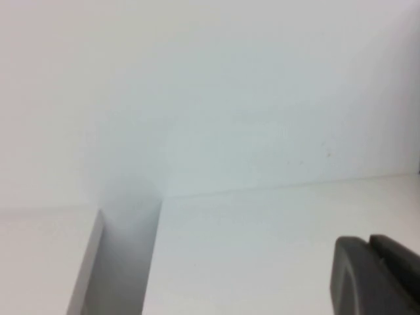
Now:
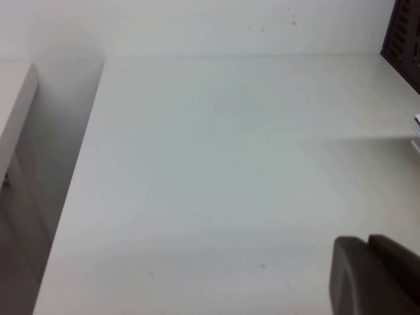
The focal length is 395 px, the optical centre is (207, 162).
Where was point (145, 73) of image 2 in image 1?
[198, 210]
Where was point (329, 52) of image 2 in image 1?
[368, 176]
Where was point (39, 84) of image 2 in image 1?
[104, 227]
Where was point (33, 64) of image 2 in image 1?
[100, 210]
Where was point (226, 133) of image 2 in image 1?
[279, 268]
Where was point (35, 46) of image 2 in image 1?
[103, 196]
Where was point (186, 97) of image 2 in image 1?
[237, 232]
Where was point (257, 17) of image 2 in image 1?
[295, 153]
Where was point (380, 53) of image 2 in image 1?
[418, 173]
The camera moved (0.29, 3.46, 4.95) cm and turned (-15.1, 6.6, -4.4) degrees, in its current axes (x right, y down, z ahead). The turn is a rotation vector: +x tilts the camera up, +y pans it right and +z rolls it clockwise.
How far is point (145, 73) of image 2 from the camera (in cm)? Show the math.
Match in image 1: (198, 210)
Lens distortion: small
With the camera's turn undone = (198, 210) rotated by (15.1, -6.6, 4.4) degrees = (152, 103)
Shift in y = 103 − 73 = 30 px
Pixels from centre = 103 − 162 = -59 px
Depth = (focal length × move down − pixels from centre × move ahead) ÷ shift = (395 × 3.46 − (-59) × 4.95) ÷ 30 = (1366.7 − (-292.05)) ÷ 30 = 1658.75 ÷ 30 = 55.3 cm
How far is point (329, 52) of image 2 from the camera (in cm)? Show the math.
Match in image 1: (368, 176)
Lens distortion: small
With the camera's turn undone = (368, 176) rotated by (15.1, -6.6, 4.4) degrees = (322, 82)
Shift in y = 82 − 52 = 30 px
Pixels from centre = 82 − 162 = -80 px
Depth = (focal length × move down − pixels from centre × move ahead) ÷ shift = (395 × 3.46 − (-80) × 4.95) ÷ 30 = (1366.7 − (-396)) ÷ 30 = 1762.7 ÷ 30 = 58.8 cm
